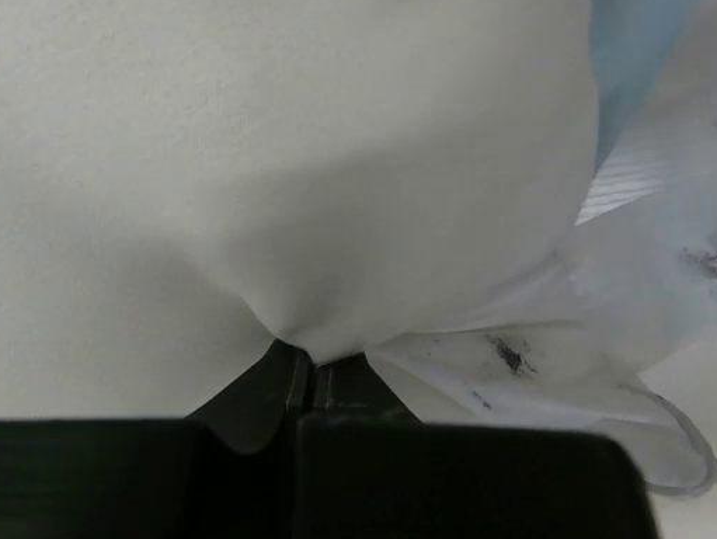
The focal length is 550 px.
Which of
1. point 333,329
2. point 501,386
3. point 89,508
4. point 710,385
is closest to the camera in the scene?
point 89,508

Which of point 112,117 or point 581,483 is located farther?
point 112,117

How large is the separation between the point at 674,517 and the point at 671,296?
0.154 meters

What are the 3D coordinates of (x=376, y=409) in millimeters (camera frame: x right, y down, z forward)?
(3, 21, 84)

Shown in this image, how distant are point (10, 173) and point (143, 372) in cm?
11.3

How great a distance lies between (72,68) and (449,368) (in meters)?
0.198

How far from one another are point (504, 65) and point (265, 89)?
92mm

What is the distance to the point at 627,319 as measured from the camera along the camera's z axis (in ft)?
0.872

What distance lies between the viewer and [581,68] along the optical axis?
21.7cm

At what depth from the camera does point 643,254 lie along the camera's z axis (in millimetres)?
258

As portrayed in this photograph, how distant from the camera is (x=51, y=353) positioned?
0.280 meters

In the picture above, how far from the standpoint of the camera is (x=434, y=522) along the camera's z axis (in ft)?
0.100

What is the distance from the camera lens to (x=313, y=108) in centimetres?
21.4

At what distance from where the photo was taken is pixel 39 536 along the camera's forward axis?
0.029 metres

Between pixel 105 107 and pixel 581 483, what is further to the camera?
pixel 105 107

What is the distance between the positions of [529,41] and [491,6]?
20 millimetres

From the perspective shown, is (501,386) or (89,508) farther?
(501,386)

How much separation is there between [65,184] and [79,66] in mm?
53

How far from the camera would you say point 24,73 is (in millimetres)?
230

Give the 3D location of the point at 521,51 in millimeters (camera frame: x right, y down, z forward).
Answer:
(61, -82, 209)

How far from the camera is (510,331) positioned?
0.220m

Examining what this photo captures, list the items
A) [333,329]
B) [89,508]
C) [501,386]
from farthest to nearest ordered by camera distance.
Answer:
[501,386]
[333,329]
[89,508]

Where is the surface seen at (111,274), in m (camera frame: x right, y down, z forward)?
(-0.118, 0.002, 0.258)
